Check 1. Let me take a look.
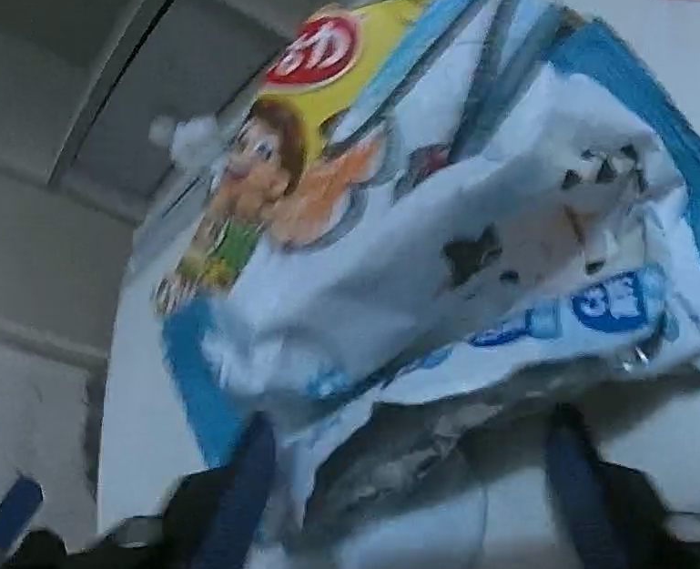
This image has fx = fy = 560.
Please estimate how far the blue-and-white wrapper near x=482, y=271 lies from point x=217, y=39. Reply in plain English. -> I get 30.6 centimeters.
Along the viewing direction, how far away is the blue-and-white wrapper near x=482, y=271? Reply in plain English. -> The depth is 11.2 centimeters.
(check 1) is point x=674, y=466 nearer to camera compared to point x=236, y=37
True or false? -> True.
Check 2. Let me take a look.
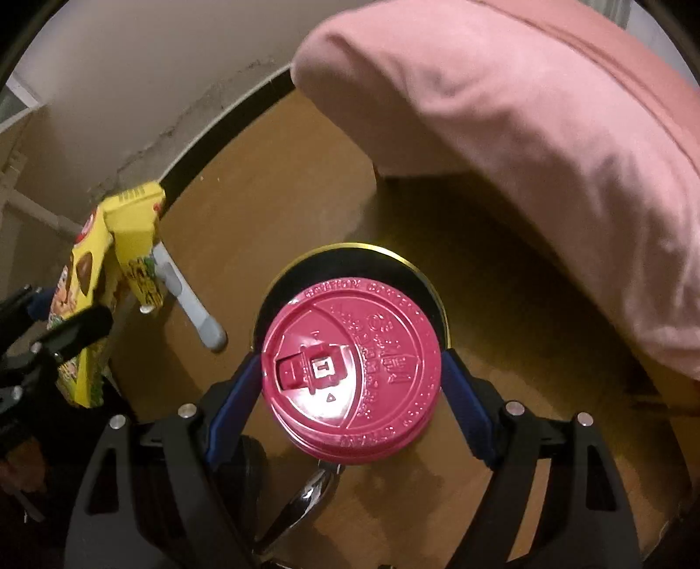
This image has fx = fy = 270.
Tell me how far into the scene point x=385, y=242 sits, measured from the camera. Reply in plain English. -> The camera is 60.0 centimeters from point x=385, y=242.
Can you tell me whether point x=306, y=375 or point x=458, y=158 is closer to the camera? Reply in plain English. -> Point x=306, y=375 is in front.
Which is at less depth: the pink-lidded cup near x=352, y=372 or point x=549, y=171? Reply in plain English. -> The pink-lidded cup near x=352, y=372 is the nearer one.
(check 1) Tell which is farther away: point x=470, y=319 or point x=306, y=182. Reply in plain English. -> Point x=306, y=182 is farther.
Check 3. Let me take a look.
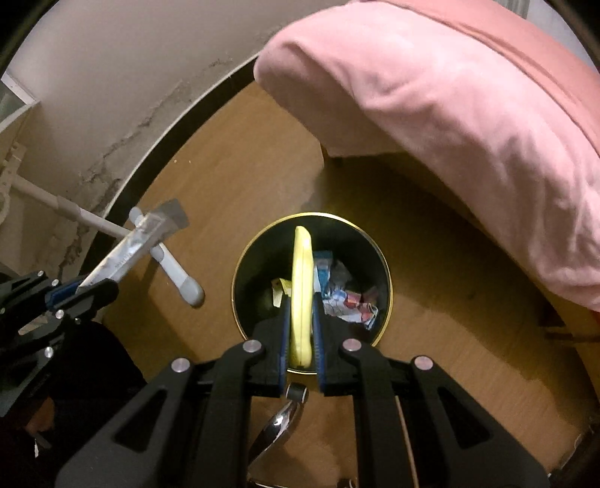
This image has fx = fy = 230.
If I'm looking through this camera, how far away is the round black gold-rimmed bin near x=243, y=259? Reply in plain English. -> Approximately 36.4 centimeters.
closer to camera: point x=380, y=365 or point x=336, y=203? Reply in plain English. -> Point x=380, y=365, by the look of it.
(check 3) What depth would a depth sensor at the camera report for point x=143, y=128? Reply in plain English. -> Close to 63.2 centimeters.
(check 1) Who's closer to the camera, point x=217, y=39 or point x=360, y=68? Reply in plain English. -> Point x=360, y=68 is closest.
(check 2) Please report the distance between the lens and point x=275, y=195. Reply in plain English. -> 68.6 centimeters, roughly.
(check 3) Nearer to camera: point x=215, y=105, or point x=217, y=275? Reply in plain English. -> It's point x=217, y=275.
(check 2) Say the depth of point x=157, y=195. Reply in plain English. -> I'd estimate 10.0 centimeters.
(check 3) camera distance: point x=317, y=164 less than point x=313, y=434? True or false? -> False.
